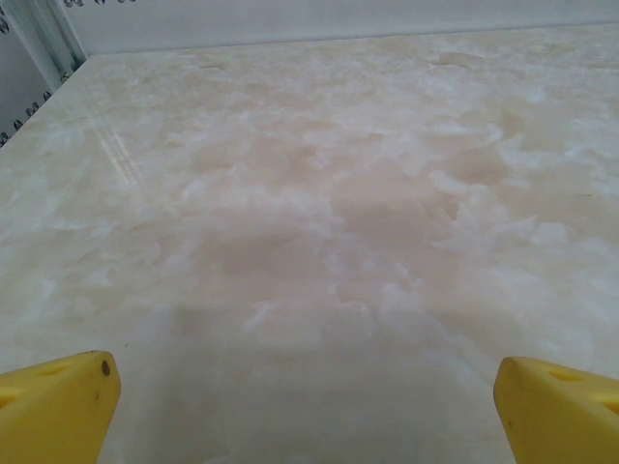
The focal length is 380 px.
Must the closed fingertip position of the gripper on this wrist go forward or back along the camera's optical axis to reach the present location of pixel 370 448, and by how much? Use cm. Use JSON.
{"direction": "forward", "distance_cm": 4.3}

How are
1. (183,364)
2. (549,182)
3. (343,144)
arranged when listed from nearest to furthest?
(183,364)
(549,182)
(343,144)

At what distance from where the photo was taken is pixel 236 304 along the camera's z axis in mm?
182

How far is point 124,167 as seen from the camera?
26.4cm

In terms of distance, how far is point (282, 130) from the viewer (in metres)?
0.277

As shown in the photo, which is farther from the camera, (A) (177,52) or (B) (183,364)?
(A) (177,52)

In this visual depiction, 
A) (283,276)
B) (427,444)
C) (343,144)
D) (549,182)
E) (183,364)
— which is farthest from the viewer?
(343,144)

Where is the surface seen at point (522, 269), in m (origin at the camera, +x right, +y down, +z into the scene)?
(0.105, 0.016, 0.180)

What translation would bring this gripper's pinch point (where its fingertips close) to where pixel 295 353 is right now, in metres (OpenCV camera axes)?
(-0.004, 0.016, 0.069)

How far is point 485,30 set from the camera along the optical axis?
14.54 inches

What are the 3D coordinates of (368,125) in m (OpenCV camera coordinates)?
(0.047, -0.078, 0.271)

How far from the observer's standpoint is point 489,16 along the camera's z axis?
0.367 meters

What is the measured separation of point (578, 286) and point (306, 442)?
13.9 centimetres

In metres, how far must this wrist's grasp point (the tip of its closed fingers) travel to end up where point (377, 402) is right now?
0.067

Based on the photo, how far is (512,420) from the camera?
8.8 cm

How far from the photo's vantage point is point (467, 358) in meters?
0.155

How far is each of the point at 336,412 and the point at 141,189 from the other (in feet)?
0.598

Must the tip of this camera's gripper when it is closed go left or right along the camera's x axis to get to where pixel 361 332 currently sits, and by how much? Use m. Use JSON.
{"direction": "right", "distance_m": 0.025}

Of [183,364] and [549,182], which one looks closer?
[183,364]

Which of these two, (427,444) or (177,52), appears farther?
(177,52)

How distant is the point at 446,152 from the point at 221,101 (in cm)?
18.2

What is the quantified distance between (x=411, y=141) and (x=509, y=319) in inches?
5.31

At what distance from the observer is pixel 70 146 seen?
289 millimetres

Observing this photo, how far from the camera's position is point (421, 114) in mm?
274

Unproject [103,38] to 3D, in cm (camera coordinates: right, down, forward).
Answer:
(-22.9, -22.5, 43.0)

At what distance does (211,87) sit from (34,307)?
22.5 cm

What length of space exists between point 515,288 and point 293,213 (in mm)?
119
